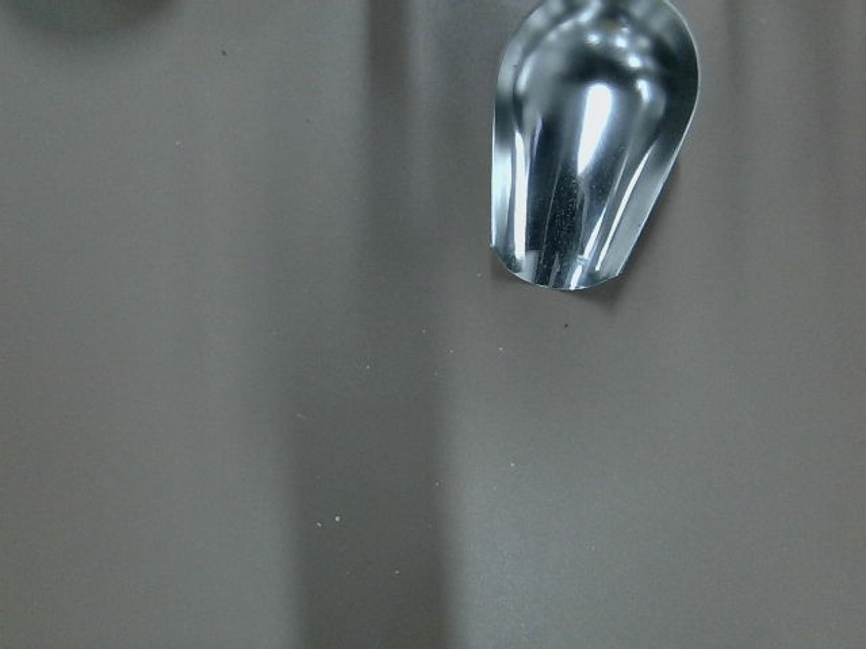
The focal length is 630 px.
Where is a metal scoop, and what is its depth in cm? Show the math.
Pixel: (597, 95)
Endpoints: (495, 140), (680, 147)
Apparent span = √((680 − 495)² + (147 − 140)²) = 185 px
True span ≈ 9.1 cm
Distance from the camera = focal length × true span ÷ apparent span = 630 × 9.1 ÷ 185 = 31.0 cm
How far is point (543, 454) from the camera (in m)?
0.343
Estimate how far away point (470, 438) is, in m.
0.347
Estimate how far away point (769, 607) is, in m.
0.331
